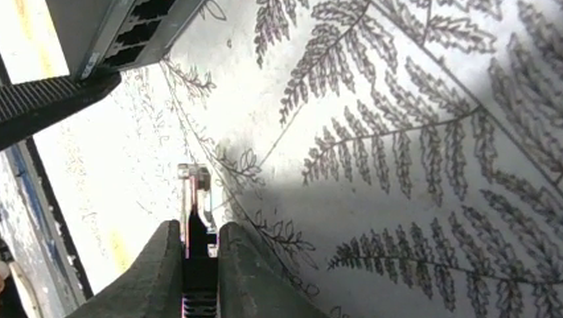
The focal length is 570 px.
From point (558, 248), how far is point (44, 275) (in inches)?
21.87

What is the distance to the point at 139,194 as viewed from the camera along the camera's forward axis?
0.213 meters

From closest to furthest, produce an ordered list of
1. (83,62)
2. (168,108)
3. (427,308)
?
1. (427,308)
2. (83,62)
3. (168,108)

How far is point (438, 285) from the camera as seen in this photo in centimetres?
9.4

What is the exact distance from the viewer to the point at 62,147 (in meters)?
0.304

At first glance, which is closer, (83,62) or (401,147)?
(401,147)

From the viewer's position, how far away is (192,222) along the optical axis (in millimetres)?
141

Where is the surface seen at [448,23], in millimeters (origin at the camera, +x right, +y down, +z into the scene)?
(21, -18, 77)

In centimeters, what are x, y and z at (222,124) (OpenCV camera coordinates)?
(-1.5, -0.8, 13.8)

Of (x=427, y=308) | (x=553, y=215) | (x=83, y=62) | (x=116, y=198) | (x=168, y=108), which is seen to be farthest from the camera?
(x=116, y=198)

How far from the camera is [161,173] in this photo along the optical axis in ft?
0.607

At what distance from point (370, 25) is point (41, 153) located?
0.336 m

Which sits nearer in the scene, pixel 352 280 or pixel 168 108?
pixel 352 280

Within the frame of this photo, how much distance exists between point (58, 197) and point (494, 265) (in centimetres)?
33.0

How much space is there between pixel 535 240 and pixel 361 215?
3.3 centimetres

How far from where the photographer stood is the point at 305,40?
103 millimetres

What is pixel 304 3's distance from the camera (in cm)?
10.0

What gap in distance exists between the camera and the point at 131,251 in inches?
9.69

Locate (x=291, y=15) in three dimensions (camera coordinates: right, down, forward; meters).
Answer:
(0.001, -0.026, 0.104)

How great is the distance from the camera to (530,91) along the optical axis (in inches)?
2.81

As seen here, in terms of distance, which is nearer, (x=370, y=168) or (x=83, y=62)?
(x=370, y=168)

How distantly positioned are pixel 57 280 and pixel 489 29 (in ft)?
1.548

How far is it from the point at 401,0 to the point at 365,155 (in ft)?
0.089
